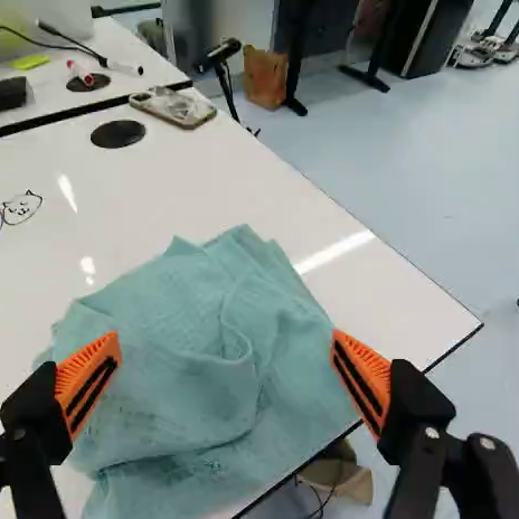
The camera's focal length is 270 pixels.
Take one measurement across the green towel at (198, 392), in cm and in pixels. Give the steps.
True size: about 20.5 cm
Edge pixels: (161, 256), (228, 503)
Size in the image = sqrt((228 - 161)^2 + (503 - 256)^2) = 256 px
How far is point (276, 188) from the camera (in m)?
0.356
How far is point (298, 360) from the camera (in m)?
0.209
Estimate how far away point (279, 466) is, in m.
0.179
